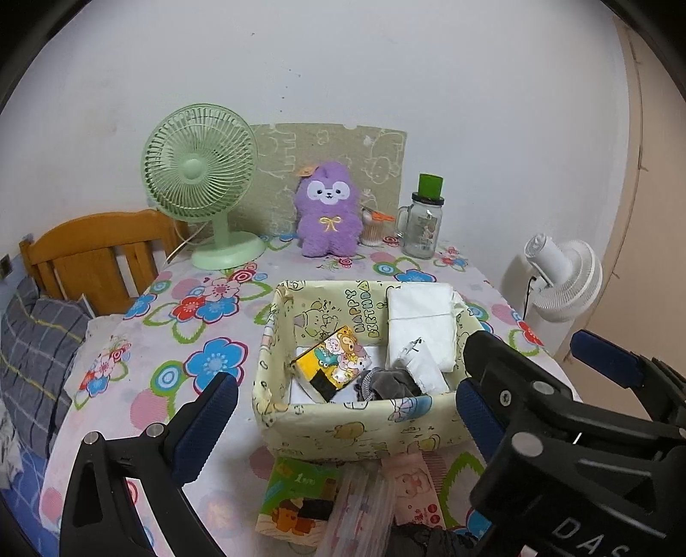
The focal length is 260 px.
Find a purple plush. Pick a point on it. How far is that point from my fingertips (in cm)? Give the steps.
Where the fingertips would meet: at (345, 368), depth ≈ 13.1 cm
Purple plush: at (327, 202), depth ≈ 53.0 cm
Forward = object depth − fingertip depth = 53.0 − 13.1 = 39.9 cm
Right of the fingertips ≈ -3.8 cm
Down from the fingertips ≈ -24.0 cm
Total distance = √(forward² + right² + down²) = √(39.9² + (-3.8)² + (-24.0)²) = 46.7 cm
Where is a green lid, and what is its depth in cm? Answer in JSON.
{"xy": [429, 184], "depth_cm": 50.3}
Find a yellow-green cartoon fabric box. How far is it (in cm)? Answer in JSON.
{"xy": [308, 310], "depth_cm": 29.0}
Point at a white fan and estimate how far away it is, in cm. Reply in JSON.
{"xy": [568, 285], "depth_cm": 58.2}
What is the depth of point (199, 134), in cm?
31.7
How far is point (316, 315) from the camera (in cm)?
29.5
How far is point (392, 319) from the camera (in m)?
0.266
